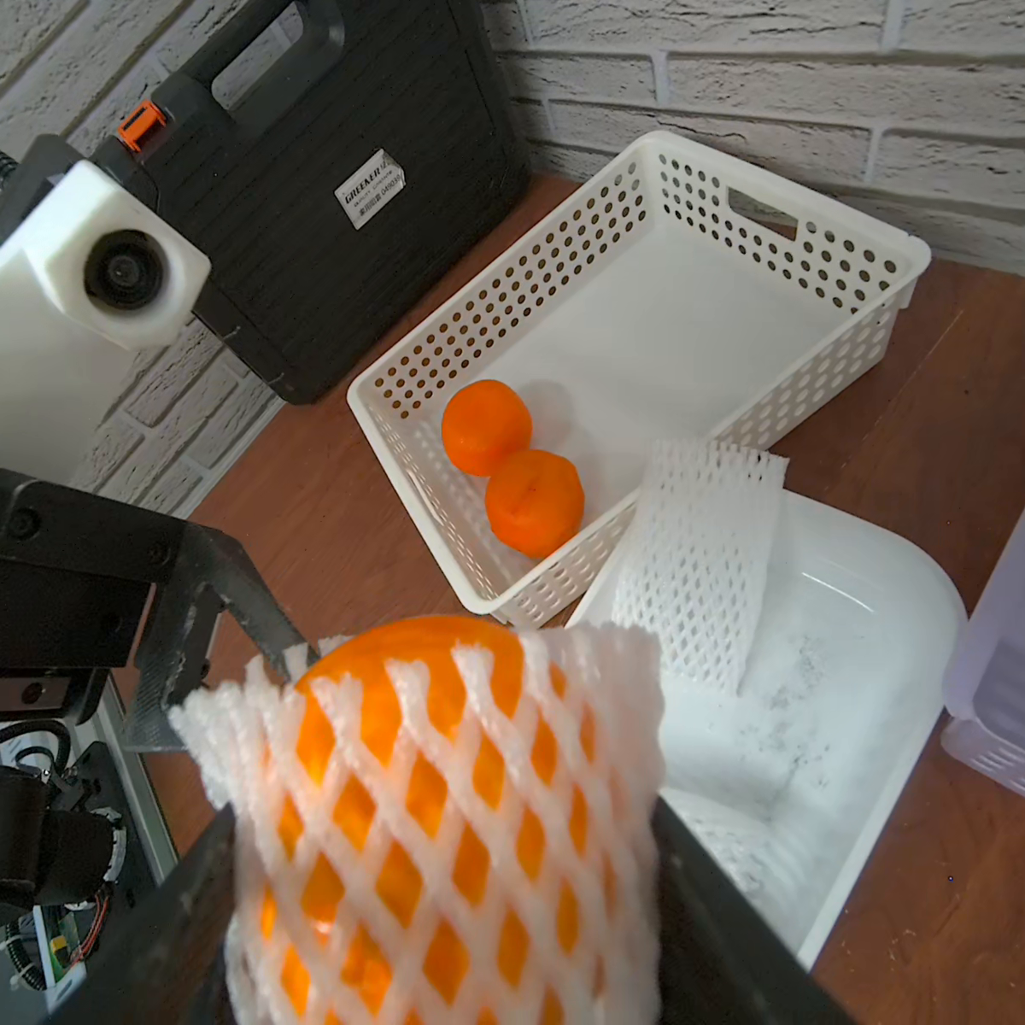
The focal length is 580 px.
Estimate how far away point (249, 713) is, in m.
0.081
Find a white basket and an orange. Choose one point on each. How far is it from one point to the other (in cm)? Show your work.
White basket: at (659, 322), depth ≈ 48.8 cm
Orange: at (483, 421), depth ≈ 46.0 cm
Difference in the image plane ≈ 17.2 cm
Depth difference = 48.8 − 46.0 = 2.8 cm
Distance = √(difference in the image plane² + depth difference²) = √(17.2² + 2.8²) = 17.4 cm
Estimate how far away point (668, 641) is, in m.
0.339
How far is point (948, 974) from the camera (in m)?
0.262
